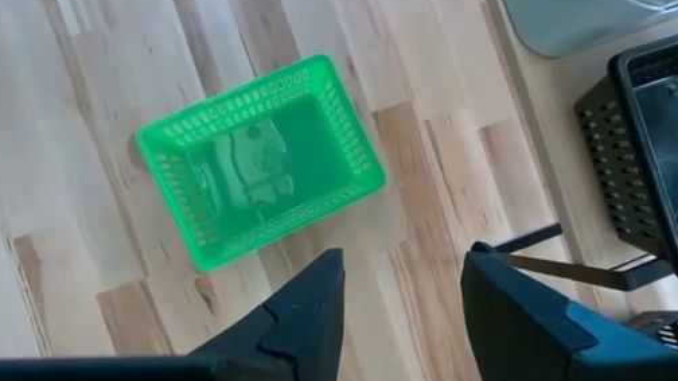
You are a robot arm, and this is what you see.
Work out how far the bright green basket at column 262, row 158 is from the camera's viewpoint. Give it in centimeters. 37.8 centimeters
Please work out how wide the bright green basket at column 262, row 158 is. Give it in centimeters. 15.2 centimeters
